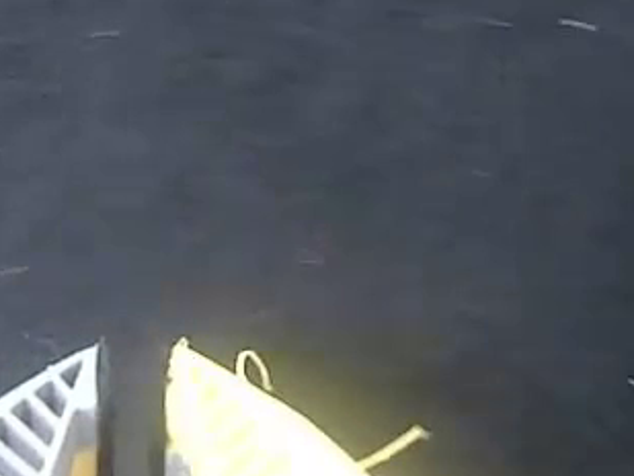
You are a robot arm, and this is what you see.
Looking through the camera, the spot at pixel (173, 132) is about 17.2 centimeters away.
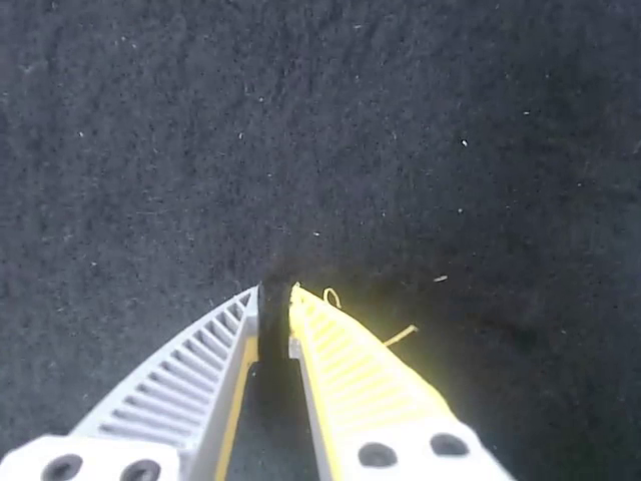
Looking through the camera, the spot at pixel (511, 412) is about 13.0 centimeters away.
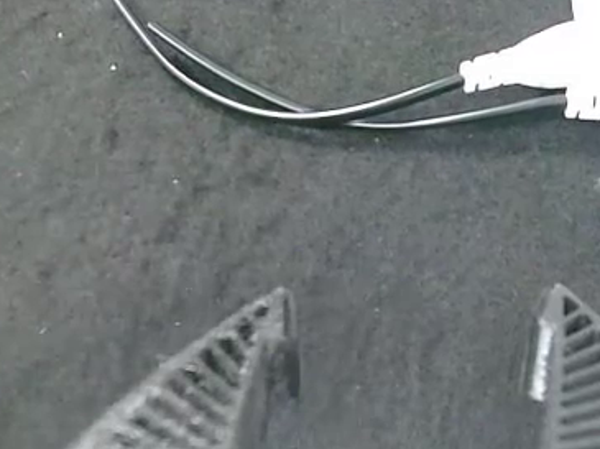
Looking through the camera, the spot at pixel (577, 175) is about 19.9 centimeters away.
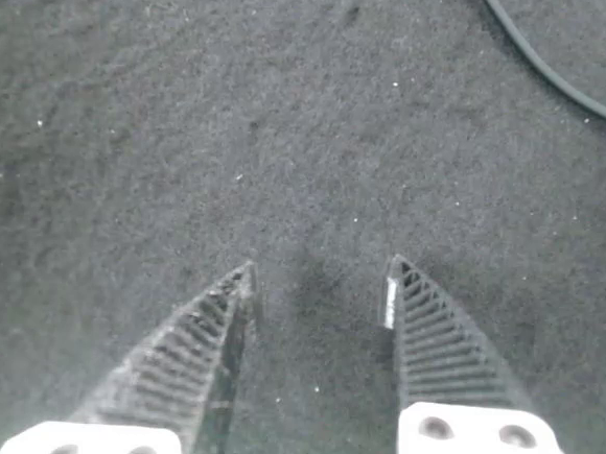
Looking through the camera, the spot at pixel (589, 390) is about 14.0 centimeters away.
